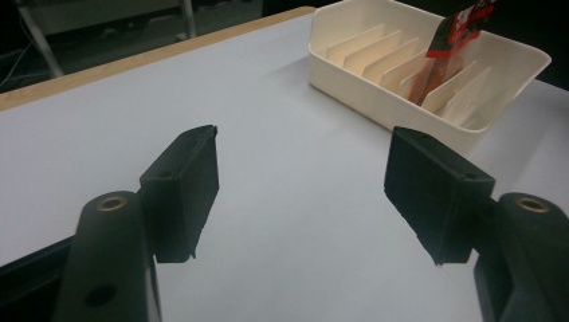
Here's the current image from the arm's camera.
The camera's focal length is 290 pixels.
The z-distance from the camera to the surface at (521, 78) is 32.0 cm.
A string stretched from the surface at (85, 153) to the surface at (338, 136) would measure 26.4 cm.
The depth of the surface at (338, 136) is 33.3 cm.
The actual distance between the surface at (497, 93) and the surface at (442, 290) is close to 26.0 cm.
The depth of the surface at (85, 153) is 28.7 cm.
